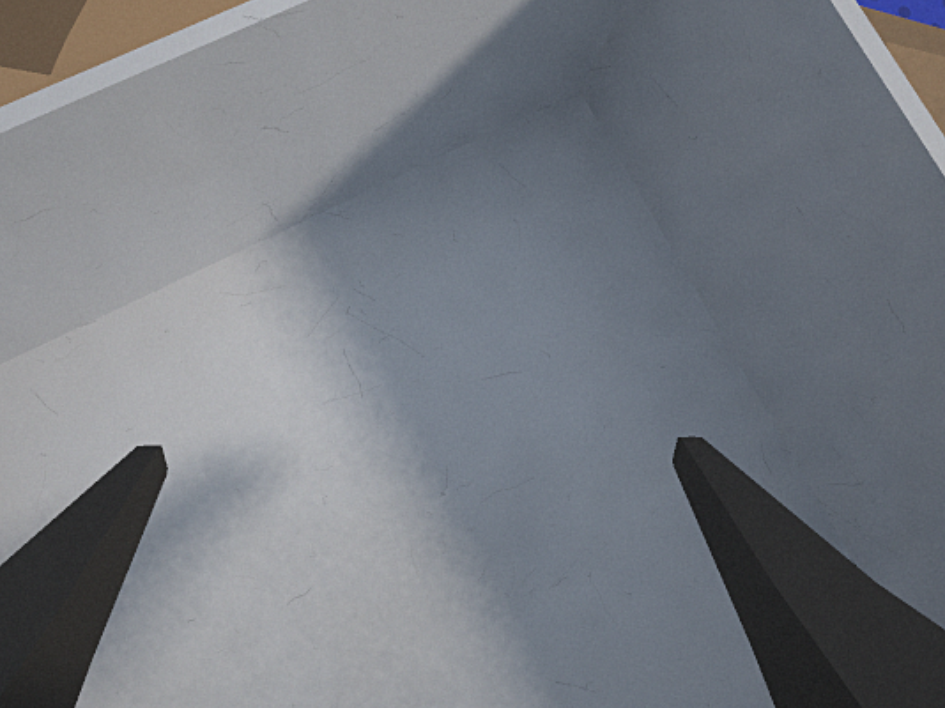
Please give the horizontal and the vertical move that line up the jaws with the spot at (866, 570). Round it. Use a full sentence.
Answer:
Lining the jaws up with the spot at (866, 570) requires a translation of 11 cm to the right and 6 cm down.
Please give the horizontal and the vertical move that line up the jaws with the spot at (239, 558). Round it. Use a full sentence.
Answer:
Lining the jaws up with the spot at (239, 558) requires a translation of 4 cm to the left and 6 cm down.
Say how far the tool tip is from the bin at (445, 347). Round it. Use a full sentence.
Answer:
Right now, the bin is 6 cm from the gripper tips.
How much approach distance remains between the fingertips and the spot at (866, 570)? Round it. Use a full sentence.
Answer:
The forward offset of the spot at (866, 570) from the gripper's fingertips along the gripper's pointing direction is 3 cm.
